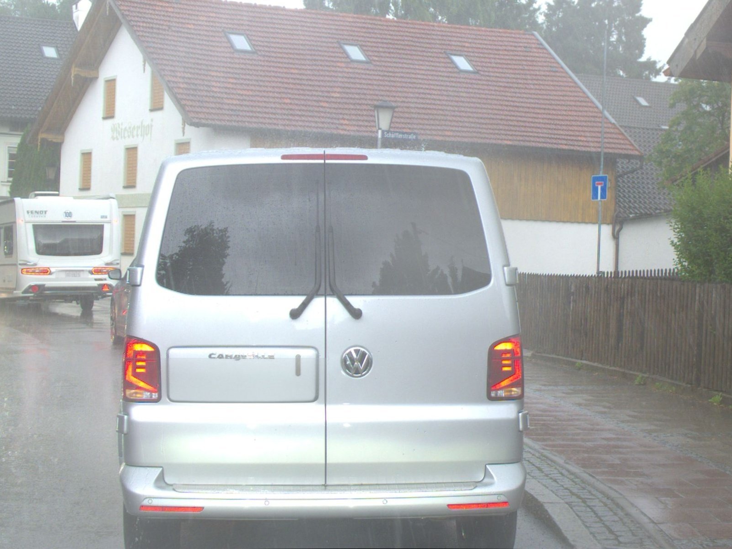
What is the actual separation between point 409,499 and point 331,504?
332 millimetres

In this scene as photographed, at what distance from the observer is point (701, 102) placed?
132ft

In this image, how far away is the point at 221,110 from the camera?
43.7m

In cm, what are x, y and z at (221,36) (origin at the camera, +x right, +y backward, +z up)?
(-443, -4792, 722)

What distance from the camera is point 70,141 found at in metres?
54.7

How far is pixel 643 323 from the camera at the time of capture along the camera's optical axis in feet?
55.0

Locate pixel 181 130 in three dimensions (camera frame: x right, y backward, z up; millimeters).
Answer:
(-5513, -46803, 4268)

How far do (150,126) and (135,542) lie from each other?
43.3 m

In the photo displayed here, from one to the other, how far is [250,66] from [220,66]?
105 cm

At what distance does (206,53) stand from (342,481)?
134 feet

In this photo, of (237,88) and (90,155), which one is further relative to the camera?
(90,155)

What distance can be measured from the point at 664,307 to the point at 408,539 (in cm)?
1023

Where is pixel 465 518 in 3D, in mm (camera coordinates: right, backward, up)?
(416, -6606, -1020)

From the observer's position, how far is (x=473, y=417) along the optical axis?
265 inches

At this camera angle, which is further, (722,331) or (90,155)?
(90,155)

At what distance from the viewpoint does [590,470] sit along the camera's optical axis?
657 centimetres

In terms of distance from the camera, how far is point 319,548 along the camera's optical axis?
21.6 ft

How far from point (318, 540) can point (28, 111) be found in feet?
207

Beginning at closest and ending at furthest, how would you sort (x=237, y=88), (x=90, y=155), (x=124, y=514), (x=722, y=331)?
(x=124, y=514) → (x=722, y=331) → (x=237, y=88) → (x=90, y=155)

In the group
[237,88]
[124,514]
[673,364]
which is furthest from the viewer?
[237,88]

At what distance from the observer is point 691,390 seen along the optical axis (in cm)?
1519

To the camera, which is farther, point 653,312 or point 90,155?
point 90,155

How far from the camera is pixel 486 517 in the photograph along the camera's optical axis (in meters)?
6.60
